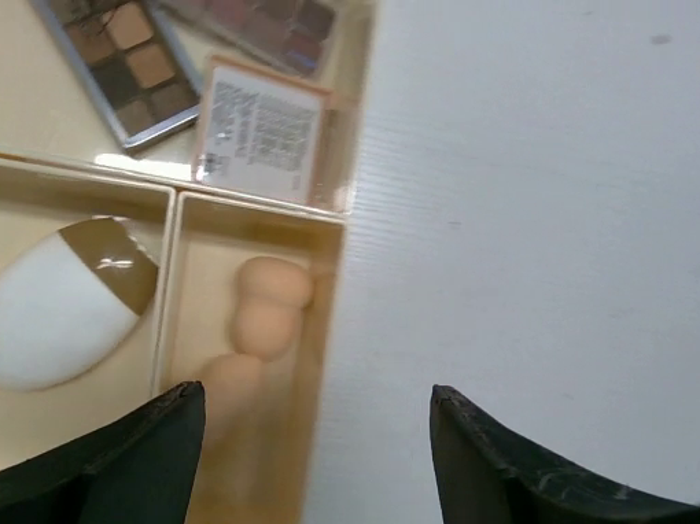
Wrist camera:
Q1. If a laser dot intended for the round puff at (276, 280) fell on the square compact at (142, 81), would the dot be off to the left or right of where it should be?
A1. left

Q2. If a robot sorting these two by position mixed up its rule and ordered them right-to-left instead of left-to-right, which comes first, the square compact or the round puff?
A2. the round puff

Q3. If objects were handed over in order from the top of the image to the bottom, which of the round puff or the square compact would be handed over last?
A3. the round puff

